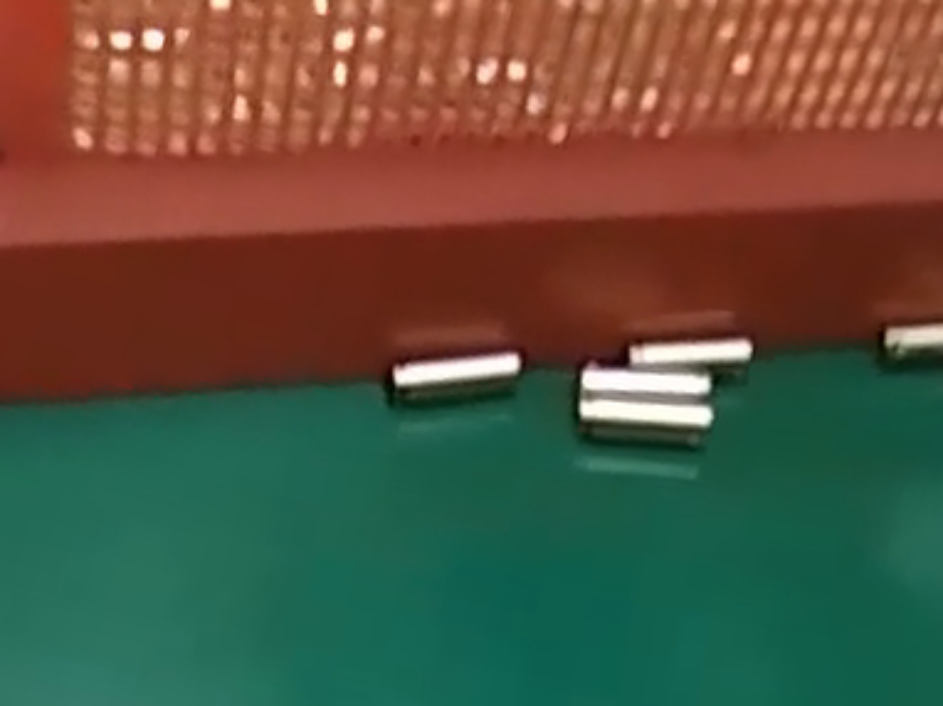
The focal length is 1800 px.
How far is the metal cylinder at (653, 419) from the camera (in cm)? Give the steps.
Opposite edges: (575, 417), (712, 425)
Actual size ≈ 2.6 cm
Size in the image = √((712 - 575)² + (425 - 417)²) = 137 px
Depth = focal length × actual size / size in the image = 1800 × 2.6 / 137 = 34.2 cm
